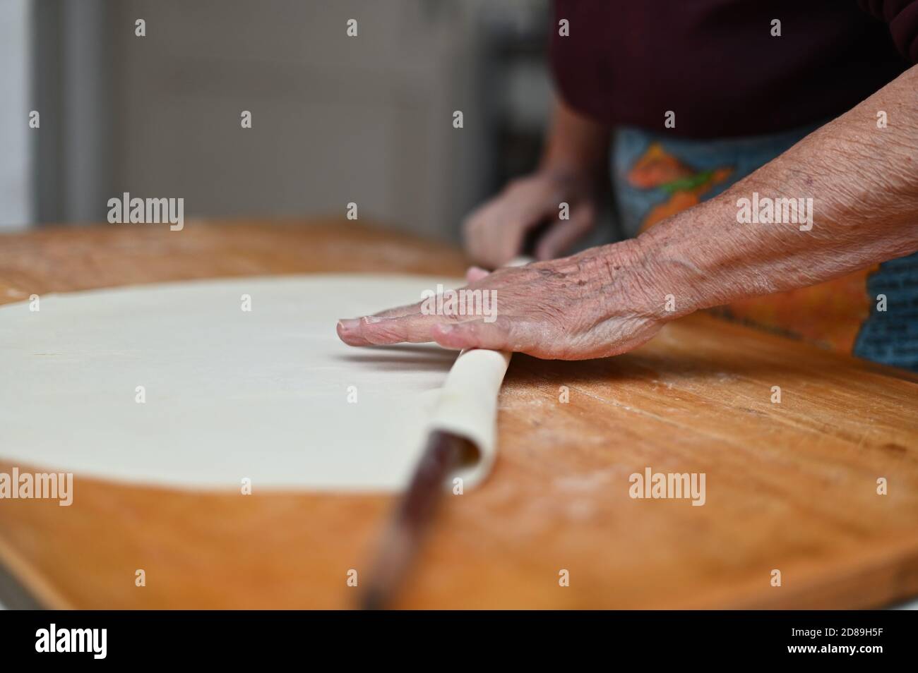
Question: Which has the larger depth value, the surface at <191, 506> or the surface at <825, 77>?
Answer: The surface at <825, 77>.

Question: The thin wooden rolling pin located at <443, 461> or the surface at <810, 16>: which one is nearer the camera?
Answer: The thin wooden rolling pin located at <443, 461>.

Question: How far is the surface at <767, 516> from where the picture was taken?
Answer: 807 mm.

Question: Any idea how far the surface at <810, 16> is from the thin wooden rolling pin located at <443, 461>?
Answer: 573 mm.

